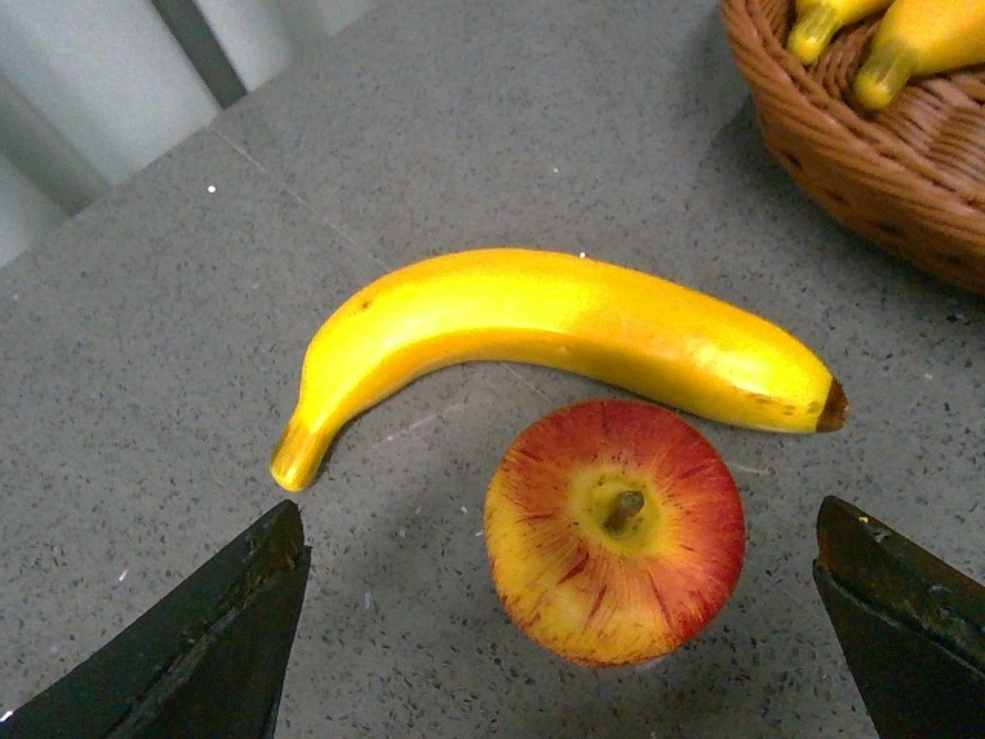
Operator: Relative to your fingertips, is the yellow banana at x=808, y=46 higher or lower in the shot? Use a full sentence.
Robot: In the shot, the yellow banana at x=808, y=46 appears higher than the fingertips.
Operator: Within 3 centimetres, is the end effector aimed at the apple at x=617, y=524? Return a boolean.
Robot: False
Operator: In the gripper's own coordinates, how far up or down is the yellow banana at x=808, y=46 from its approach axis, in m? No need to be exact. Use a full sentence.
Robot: The up/down move of the end effector in its own frame that lines it up with the yellow banana at x=808, y=46 is 0.06 metres up.
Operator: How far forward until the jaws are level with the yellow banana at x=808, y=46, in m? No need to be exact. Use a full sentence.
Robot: The fingertips would come level with the yellow banana at x=808, y=46 after a forward move of 0.20 metres.
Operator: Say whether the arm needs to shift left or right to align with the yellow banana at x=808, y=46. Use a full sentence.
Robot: For alignment with the yellow banana at x=808, y=46, the direction of travel is right.
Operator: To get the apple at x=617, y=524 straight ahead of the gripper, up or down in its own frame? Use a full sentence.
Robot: For pointing at the apple at x=617, y=524, the required vertical shift in the gripper's frame is down.
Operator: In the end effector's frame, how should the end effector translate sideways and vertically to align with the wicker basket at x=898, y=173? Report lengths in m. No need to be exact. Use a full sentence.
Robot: The alignment correction needed for the wicker basket at x=898, y=173 in the gripper's frame is 0.11 metres right and 0.03 metres up.
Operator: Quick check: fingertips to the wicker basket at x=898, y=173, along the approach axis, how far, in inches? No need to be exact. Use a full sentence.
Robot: Counting only the direction the gripper points, the wicker basket at x=898, y=173 is ahead of the jaw tips by 4 inches.
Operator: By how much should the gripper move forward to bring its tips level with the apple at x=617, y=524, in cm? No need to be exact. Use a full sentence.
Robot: The gripper's remaining advance to be level with the apple at x=617, y=524 is 3 centimetres.
